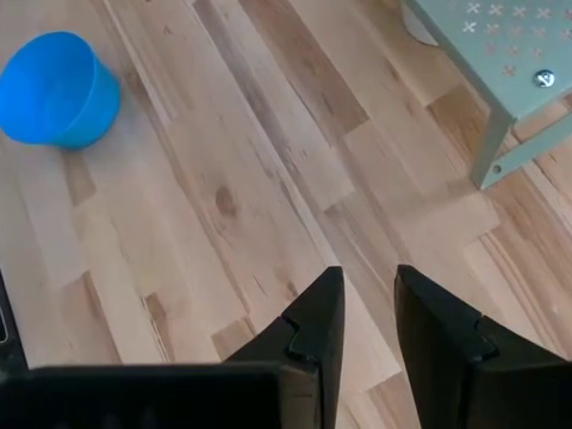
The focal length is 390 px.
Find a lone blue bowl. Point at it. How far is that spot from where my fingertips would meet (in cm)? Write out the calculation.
Where the fingertips would meet: at (373, 282), depth: about 10.9 cm
Lone blue bowl: at (55, 88), depth: about 42.4 cm
Forward = object depth - fingertip depth = 42.4 - 10.9 = 31.5 cm
Right of the fingertips: about -32.2 cm
Down from the fingertips: about -16.0 cm
Distance = sqrt(forward^2 + right^2 + down^2) = sqrt(31.5^2 + (-32.2)^2 + (-16.0)^2) = 47.8 cm
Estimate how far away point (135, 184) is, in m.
0.389
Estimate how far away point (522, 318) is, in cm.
28.9
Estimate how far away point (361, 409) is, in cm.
30.1
